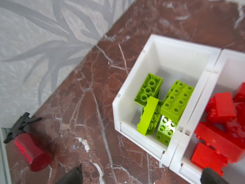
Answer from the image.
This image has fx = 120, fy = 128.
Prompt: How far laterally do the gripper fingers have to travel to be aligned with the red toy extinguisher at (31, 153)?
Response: It comes to 256 mm left.

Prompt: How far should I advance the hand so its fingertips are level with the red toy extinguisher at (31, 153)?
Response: 151 mm.

